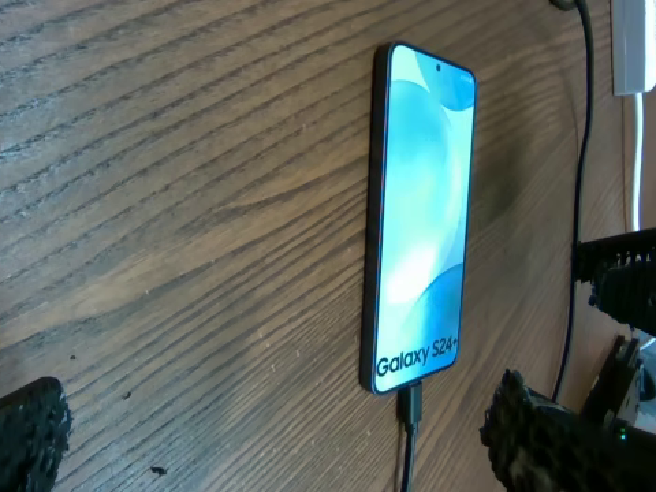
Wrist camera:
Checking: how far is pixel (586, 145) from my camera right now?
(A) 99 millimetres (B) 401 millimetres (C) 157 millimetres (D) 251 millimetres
B
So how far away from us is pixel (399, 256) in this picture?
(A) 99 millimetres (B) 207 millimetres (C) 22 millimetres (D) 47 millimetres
B
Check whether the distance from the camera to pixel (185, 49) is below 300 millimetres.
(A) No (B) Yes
B
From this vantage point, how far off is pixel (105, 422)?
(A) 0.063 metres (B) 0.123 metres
B
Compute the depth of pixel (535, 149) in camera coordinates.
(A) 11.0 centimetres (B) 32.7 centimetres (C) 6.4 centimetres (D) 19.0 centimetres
B
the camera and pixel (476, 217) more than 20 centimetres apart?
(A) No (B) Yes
B
